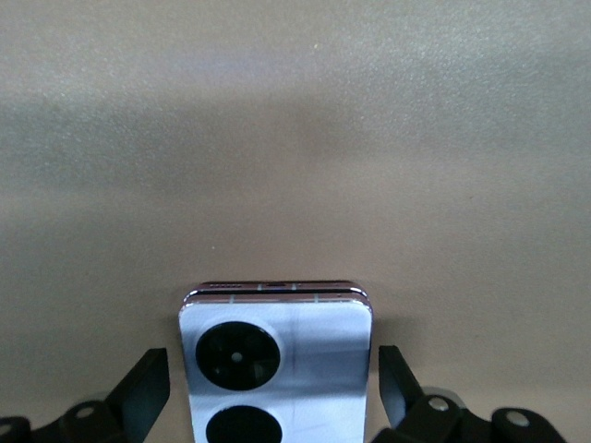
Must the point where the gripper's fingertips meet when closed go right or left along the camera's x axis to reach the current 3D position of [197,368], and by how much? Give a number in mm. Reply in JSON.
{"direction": "left", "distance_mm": 28}

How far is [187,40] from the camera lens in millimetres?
117

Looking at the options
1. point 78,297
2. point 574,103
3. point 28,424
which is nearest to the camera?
point 28,424

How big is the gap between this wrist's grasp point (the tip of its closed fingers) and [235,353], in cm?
3.5

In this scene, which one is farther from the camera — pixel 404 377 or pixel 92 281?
pixel 92 281

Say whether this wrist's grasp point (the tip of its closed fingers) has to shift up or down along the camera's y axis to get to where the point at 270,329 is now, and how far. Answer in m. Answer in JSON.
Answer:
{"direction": "up", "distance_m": 0.021}

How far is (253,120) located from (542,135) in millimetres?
103

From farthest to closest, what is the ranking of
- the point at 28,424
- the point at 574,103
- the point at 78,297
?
the point at 78,297, the point at 574,103, the point at 28,424

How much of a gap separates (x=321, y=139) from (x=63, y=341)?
0.137 meters

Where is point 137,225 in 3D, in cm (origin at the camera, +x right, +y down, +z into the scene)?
(-6.1, 0.1, 13.6)

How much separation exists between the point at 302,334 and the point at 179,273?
5.4 cm

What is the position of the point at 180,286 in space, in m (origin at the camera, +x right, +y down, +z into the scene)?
(-0.047, 0.026, 0.144)

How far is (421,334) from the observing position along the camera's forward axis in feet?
0.499

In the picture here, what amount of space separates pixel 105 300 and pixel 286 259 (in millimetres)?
76

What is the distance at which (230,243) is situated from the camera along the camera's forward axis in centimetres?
13.9

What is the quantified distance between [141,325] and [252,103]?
10.1 cm

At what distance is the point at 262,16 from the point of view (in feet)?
0.376

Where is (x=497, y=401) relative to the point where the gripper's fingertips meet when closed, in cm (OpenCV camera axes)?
(10.3, 2.3, 0.0)

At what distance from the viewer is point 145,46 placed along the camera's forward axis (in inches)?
4.60

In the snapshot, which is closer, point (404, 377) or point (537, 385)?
point (404, 377)

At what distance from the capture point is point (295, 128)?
12.6 cm

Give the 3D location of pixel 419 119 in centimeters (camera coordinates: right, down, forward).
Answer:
(4.3, -3.6, 12.5)

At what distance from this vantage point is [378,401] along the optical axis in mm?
163

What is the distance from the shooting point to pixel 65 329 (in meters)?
0.149

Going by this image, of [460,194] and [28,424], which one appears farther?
[460,194]

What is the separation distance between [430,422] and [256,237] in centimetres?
8.3

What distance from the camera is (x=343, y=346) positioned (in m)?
0.135
